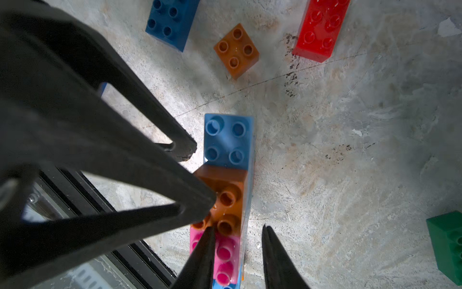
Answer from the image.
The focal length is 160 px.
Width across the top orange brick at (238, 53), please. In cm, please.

3.1 centimeters

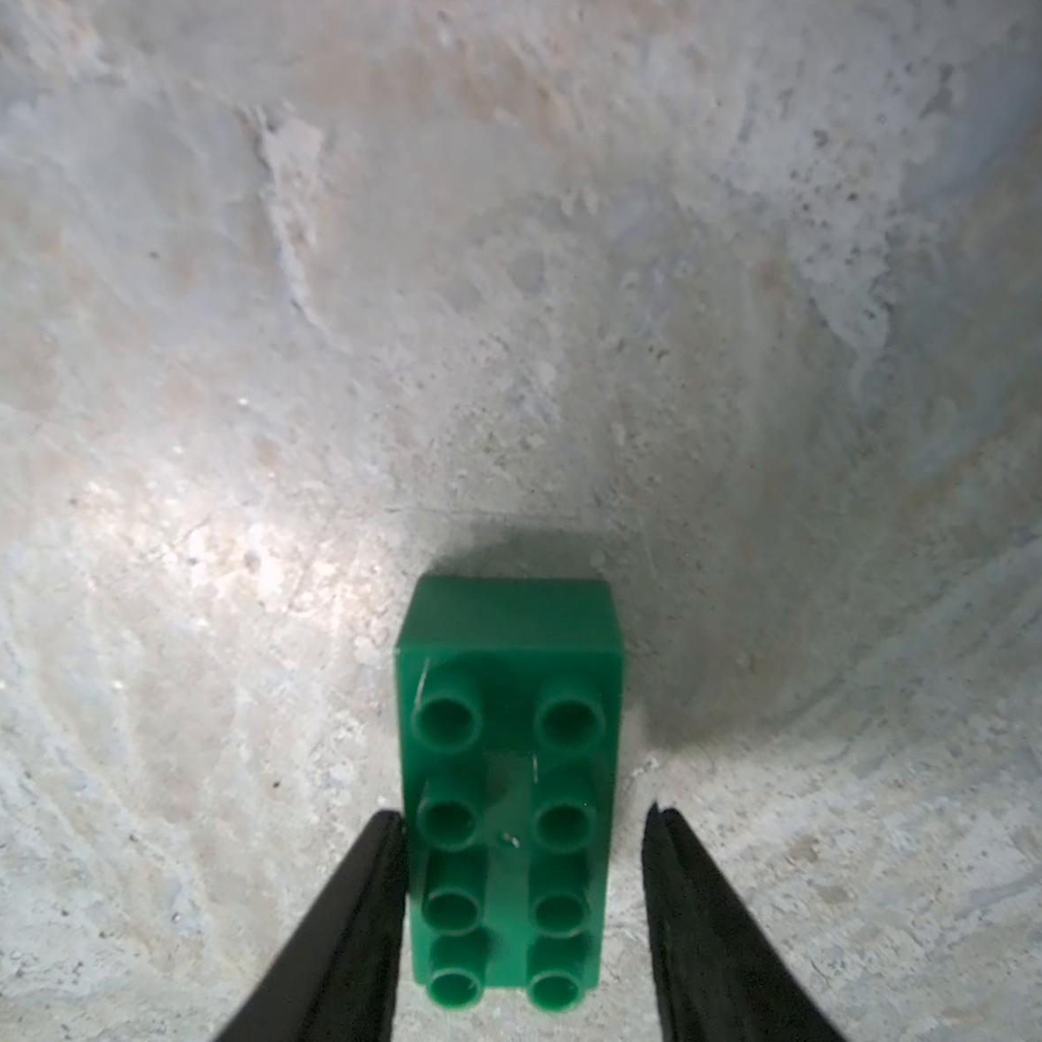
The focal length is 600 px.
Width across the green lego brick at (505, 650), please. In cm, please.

3.1 centimeters

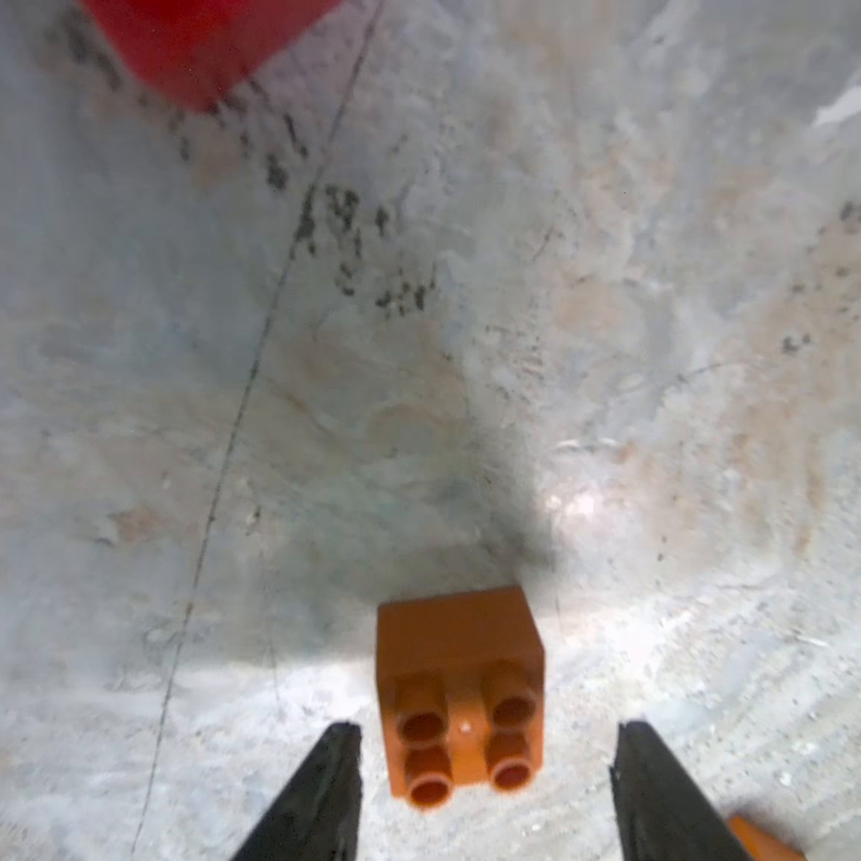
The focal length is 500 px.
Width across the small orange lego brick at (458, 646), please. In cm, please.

3.0 centimeters

